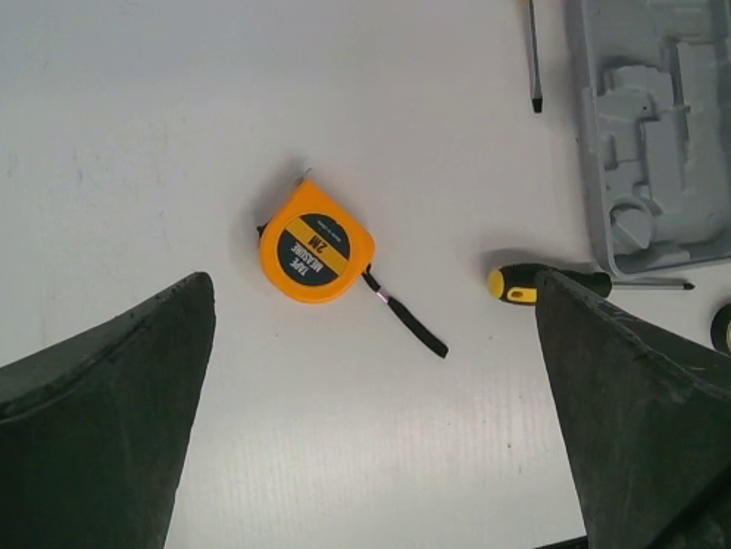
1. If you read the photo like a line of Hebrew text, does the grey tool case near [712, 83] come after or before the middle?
before
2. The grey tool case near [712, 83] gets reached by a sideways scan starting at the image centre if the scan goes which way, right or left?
right
